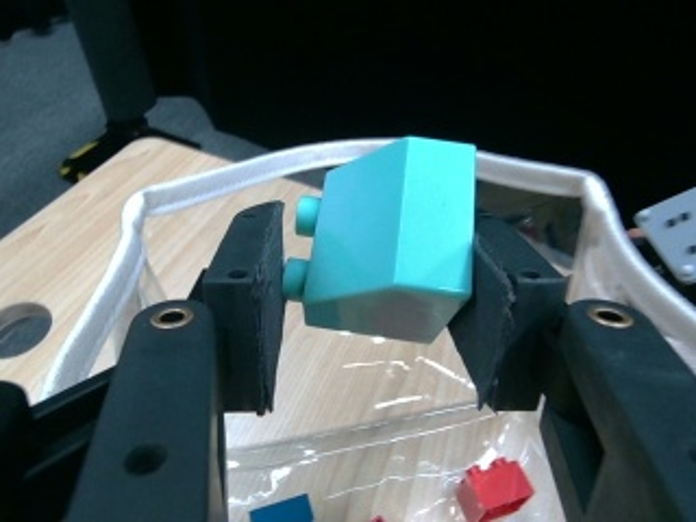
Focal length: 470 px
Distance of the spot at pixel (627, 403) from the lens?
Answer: Measured from the camera, the spot at pixel (627, 403) is 59 millimeters away.
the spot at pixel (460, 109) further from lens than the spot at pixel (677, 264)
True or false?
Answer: True
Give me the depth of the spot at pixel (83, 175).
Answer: Seen from the camera, the spot at pixel (83, 175) lies at a depth of 1479 millimeters.
